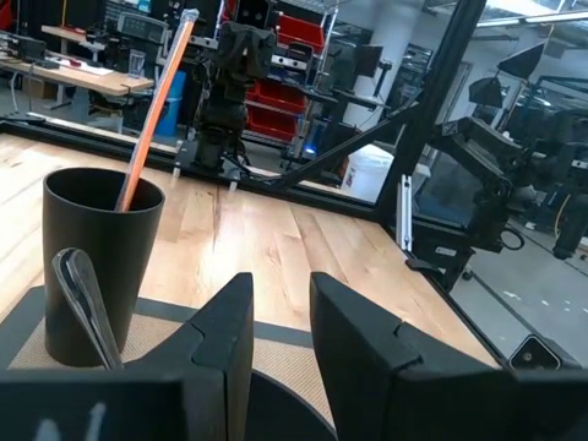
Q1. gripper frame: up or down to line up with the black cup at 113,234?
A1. Move the gripper down.

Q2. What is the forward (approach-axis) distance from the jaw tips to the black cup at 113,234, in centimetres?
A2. Around 13.0 centimetres forward.

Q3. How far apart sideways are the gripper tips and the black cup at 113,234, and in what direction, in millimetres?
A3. Close to 93 millimetres left.

